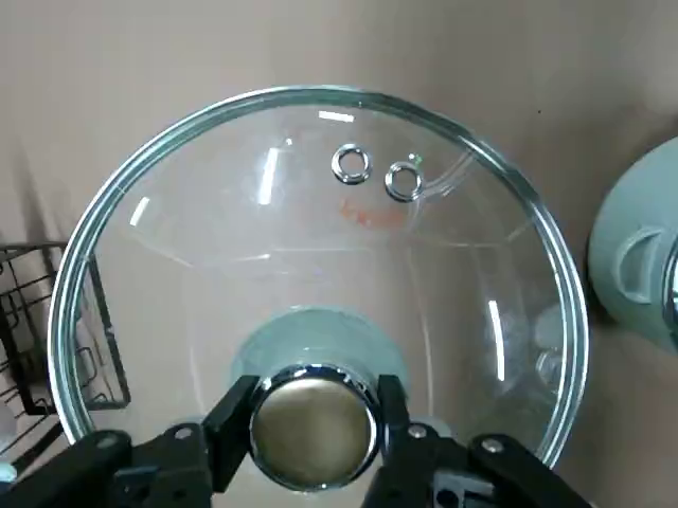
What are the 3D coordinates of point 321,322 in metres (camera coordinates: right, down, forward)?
(-0.007, 0.024, 0.158)

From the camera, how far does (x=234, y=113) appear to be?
18.5 cm

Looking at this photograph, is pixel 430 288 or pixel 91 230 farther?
pixel 430 288

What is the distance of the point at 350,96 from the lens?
187 millimetres

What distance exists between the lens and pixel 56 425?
533mm

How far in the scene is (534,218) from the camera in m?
0.194

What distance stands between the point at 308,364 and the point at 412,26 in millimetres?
412

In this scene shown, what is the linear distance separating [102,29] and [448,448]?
516mm

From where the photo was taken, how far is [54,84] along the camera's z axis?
0.442 metres

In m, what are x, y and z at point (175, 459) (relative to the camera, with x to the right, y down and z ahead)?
(-0.037, 0.045, 0.092)

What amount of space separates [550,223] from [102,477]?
19.2cm

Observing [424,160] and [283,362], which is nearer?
[283,362]

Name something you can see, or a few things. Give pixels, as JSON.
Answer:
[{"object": "round glass lid", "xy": [318, 242]}]

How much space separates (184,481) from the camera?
79 mm

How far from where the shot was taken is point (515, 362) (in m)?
0.218

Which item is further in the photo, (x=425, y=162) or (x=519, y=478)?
(x=425, y=162)

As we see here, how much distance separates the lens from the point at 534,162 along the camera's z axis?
0.464 meters

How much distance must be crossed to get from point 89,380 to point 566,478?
2.211 ft
